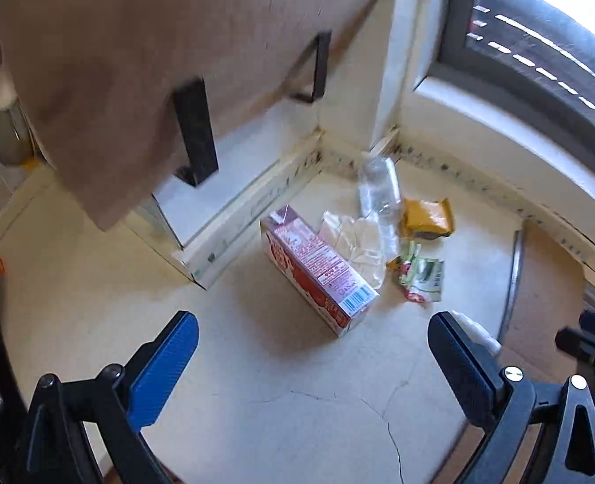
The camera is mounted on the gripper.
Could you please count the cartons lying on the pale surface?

There is one carton.

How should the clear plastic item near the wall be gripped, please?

Gently, to avoid crushing it

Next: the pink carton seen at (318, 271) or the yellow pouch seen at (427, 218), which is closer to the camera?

the pink carton

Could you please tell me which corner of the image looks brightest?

The top right corner

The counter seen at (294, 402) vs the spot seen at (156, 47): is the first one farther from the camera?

yep

